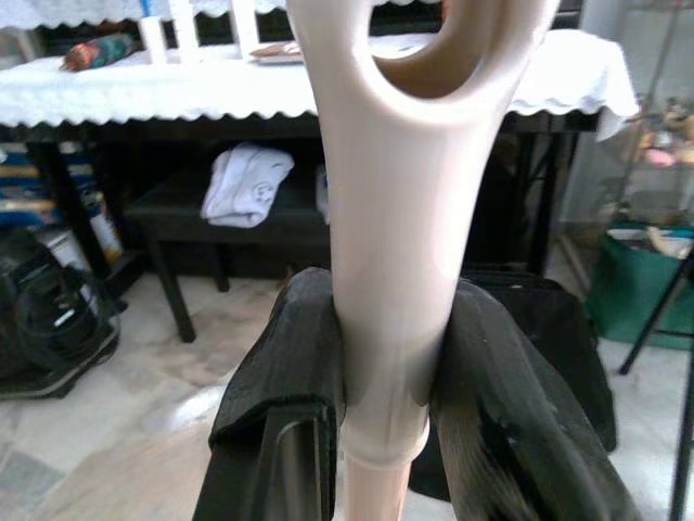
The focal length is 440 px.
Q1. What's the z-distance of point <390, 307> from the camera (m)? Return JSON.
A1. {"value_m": 0.070}

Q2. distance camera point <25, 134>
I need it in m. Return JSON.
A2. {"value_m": 1.001}

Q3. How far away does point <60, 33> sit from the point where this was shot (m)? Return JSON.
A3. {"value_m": 1.170}

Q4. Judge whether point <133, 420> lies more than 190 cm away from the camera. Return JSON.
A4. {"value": false}

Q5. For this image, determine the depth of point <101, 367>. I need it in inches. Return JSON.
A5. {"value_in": 46.0}

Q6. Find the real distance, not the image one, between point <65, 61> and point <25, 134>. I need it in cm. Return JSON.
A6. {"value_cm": 21.3}

